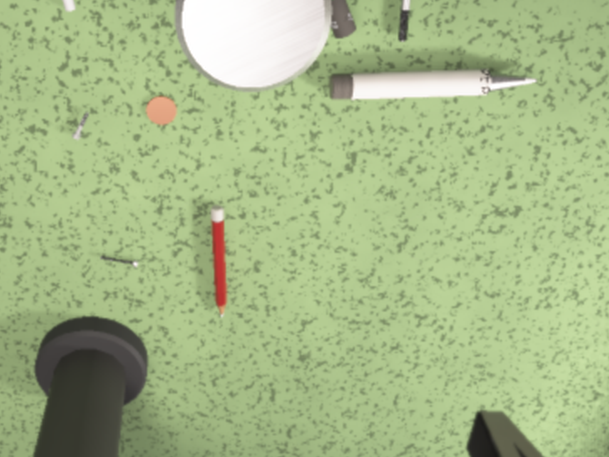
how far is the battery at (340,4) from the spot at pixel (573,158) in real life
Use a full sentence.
Taking depth into account, the spot at pixel (573,158) and the battery at (340,4) are 0.210 m apart.

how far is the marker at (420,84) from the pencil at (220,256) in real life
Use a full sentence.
Taking depth into account, the pencil at (220,256) and the marker at (420,84) are 0.187 m apart.

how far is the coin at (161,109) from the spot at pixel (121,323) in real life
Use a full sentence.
Taking depth into account, the spot at pixel (121,323) and the coin at (161,109) are 0.189 m apart.

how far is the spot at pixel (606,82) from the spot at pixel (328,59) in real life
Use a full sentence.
Taking depth into account, the spot at pixel (328,59) and the spot at pixel (606,82) are 0.187 m apart.

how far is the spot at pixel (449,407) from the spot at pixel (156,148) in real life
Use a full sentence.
Taking depth into account, the spot at pixel (156,148) and the spot at pixel (449,407) are 0.357 m apart.

